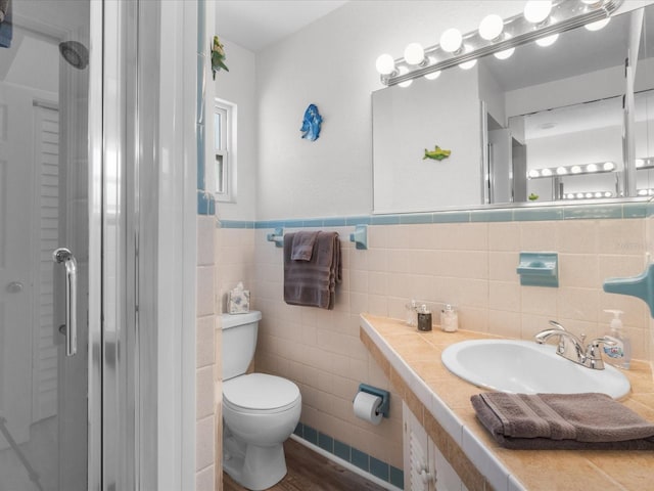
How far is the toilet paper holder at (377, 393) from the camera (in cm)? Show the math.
Opposite edges: (360, 383), (388, 417)
Physical size ≈ 20.6 cm
Size in pixels = √((388 - 360)² + (417 - 383)²) = 44 px
Focal length ≈ 370 px
Distance from the camera = focal length × physical size / size in pixels = 370 × 20.6 / 44 = 173.2 cm
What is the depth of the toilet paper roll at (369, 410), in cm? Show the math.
Opposite edges: (369, 393), (369, 422)
Physical size ≈ 13.4 cm
Size in pixels = 422 - 393 = 29 px
Distance from the camera = focal length × physical size / size in pixels = 370 × 13.4 / 29 = 171.0 cm
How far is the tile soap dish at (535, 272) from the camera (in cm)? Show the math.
Opposite edges: (516, 269), (558, 269)
Physical size ≈ 14.9 cm
Size in pixels = 558 - 516 = 42 px
Distance from the camera = focal length × physical size / size in pixels = 370 × 14.9 / 42 = 131.3 cm
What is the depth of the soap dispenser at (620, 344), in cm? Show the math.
Opposite edges: (617, 309), (617, 367)
Physical size ≈ 16.8 cm
Size in pixels = 367 - 309 = 58 px
Distance from the camera = focal length × physical size / size in pixels = 370 × 16.8 / 58 = 107.2 cm
